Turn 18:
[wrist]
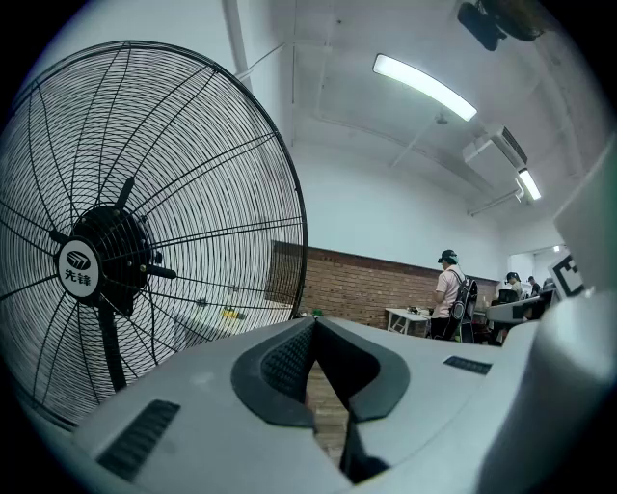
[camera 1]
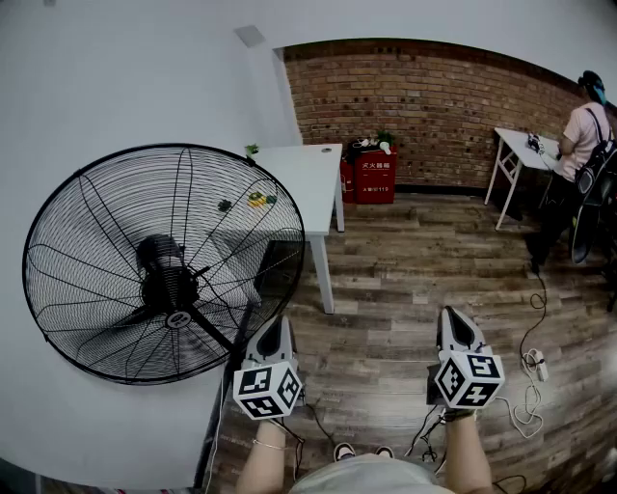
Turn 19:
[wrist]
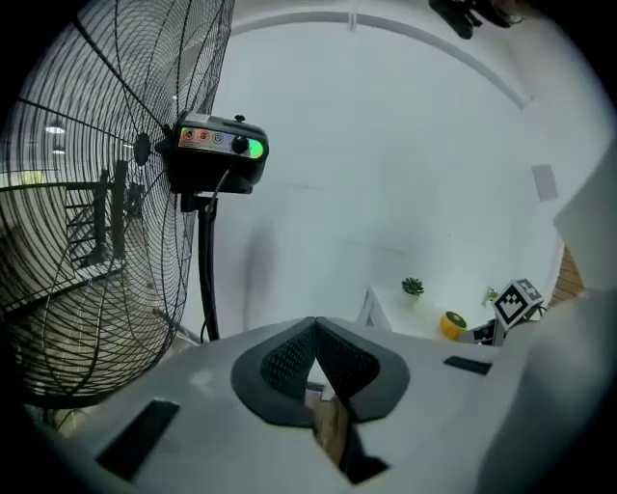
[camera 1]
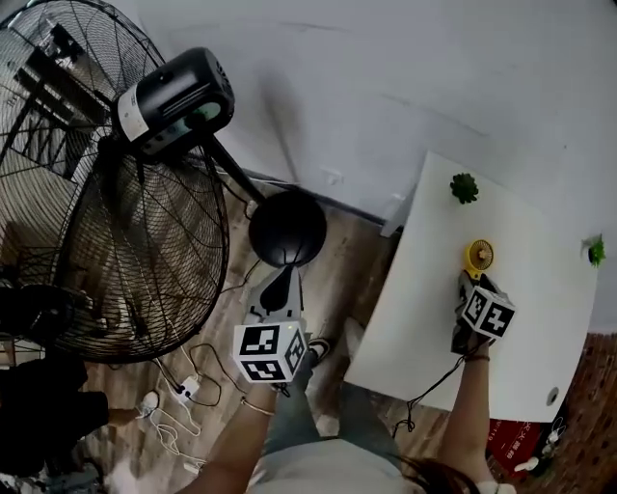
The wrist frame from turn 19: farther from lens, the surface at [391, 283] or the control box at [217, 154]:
surface at [391, 283]
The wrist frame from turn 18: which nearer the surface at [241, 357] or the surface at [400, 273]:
surface at [241, 357]
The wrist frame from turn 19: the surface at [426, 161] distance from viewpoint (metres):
0.38
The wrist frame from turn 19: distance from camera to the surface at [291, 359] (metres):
0.07
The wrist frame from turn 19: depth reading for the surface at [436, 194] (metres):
0.40
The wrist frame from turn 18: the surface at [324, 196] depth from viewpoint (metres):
1.88
